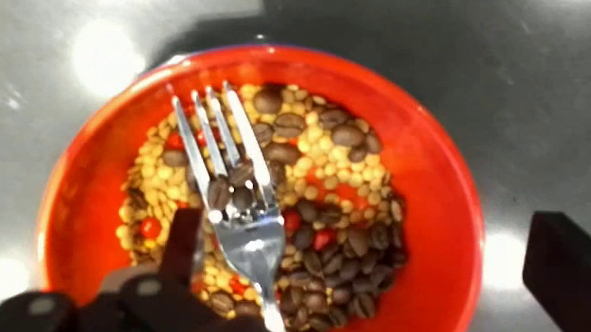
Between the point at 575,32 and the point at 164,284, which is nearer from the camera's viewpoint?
the point at 164,284

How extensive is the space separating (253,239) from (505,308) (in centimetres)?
11.4

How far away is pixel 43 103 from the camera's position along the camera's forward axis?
22.0 centimetres

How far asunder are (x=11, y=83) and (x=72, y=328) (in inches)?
5.69

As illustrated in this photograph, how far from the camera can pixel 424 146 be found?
0.197 m

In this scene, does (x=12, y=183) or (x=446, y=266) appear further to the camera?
(x=12, y=183)

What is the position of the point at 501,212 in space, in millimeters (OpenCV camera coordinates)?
(82, 19, 245)

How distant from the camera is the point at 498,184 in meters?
0.242

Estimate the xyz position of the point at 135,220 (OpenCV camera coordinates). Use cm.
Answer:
(-6.1, 2.1, 22.6)

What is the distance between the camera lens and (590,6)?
0.224m

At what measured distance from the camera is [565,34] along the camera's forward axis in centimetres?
22.6

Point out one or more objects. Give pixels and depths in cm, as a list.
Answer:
- small bowl (429,225): 21.7 cm
- silver fork (254,242): 22.3 cm

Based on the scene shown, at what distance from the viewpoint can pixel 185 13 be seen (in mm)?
214

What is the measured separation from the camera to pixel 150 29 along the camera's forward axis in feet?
0.706

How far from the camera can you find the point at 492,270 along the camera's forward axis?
0.828 feet

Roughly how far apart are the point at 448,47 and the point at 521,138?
0.153 ft

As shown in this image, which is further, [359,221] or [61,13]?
[359,221]

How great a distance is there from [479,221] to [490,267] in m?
0.073
